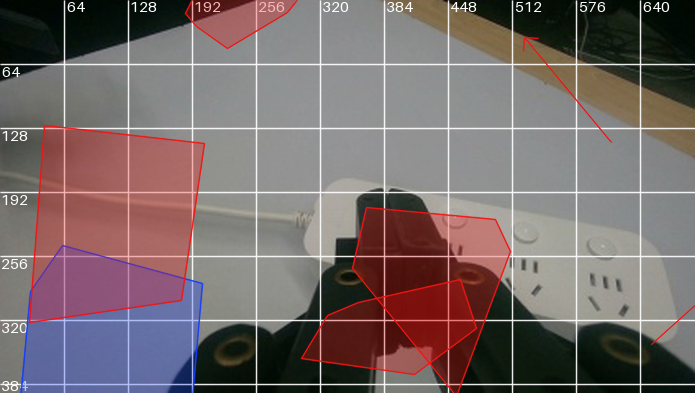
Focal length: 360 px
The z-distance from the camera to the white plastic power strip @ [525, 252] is 0.204 m.
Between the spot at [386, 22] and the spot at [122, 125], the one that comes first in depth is the spot at [122, 125].
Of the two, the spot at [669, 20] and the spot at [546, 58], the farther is the spot at [669, 20].
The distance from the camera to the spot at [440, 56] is 0.392 m.
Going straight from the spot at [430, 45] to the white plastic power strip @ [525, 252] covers 0.290 m.
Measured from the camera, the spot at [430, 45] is 0.408 m away.
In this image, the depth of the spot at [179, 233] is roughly 0.266 m.
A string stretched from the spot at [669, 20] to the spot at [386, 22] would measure 1.608 m.
